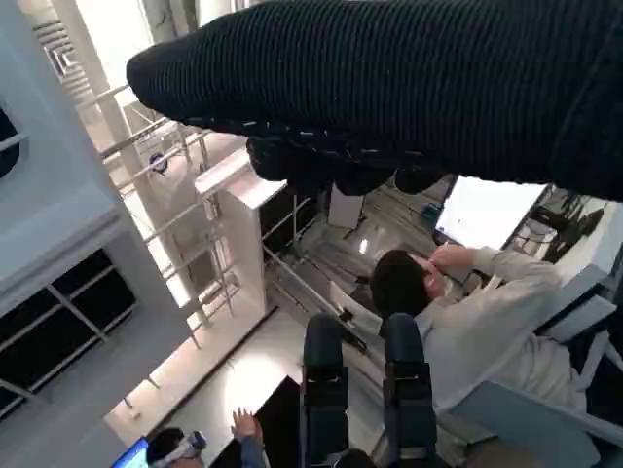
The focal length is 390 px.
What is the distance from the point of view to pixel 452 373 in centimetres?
100.8

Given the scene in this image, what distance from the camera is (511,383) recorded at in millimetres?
970

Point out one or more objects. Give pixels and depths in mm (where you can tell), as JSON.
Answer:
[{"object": "seated person", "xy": [468, 323], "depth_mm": 988}, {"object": "glove", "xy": [389, 88]}]

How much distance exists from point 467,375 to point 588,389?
30.5cm

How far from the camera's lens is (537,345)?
101.0 centimetres

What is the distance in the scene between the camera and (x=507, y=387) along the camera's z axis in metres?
0.945

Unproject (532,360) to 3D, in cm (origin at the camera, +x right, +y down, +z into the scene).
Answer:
(56.3, 32.3, 98.7)

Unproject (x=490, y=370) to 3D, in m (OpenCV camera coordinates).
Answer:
(0.446, 0.341, 0.967)

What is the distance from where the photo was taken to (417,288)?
1.099 meters

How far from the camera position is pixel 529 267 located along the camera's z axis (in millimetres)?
955

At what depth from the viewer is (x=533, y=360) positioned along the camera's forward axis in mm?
988

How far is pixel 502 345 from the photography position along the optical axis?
966mm
